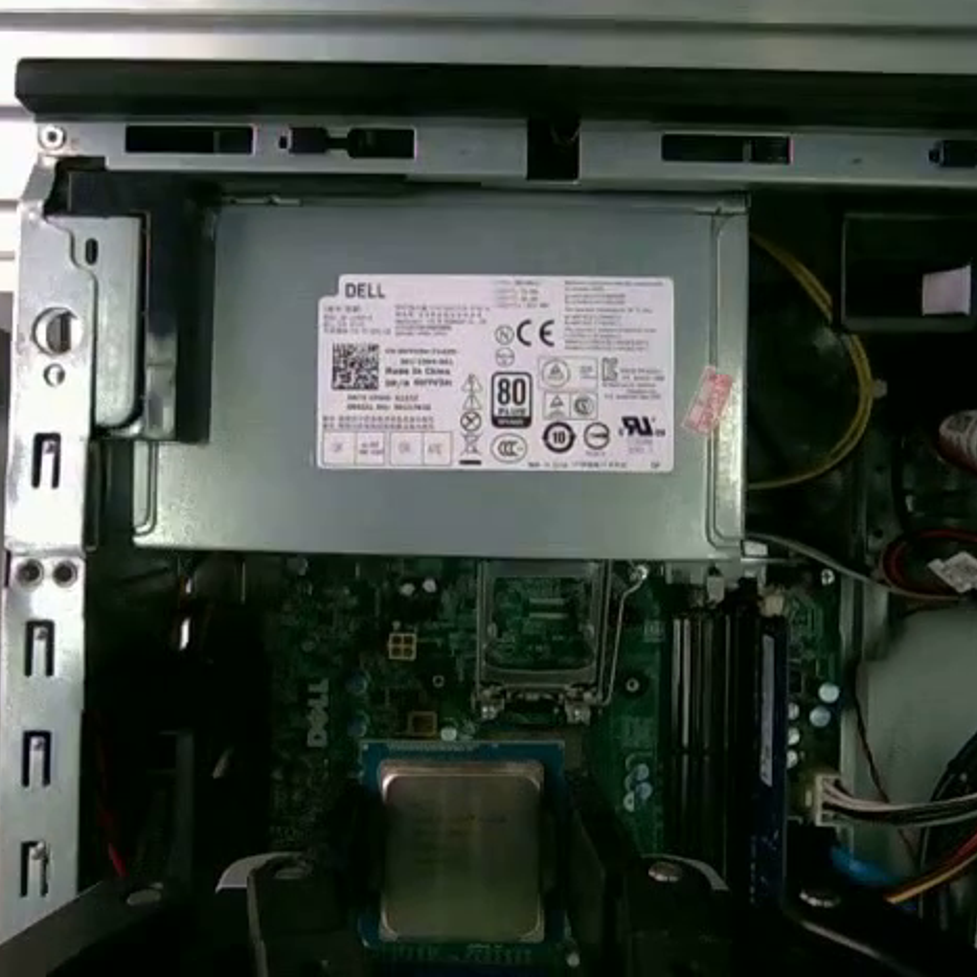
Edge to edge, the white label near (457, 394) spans 4.2 cm.
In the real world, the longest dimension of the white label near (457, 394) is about 7.7 cm.
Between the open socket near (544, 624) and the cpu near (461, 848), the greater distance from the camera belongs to the open socket.
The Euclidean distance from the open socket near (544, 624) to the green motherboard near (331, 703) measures 8.8 cm.
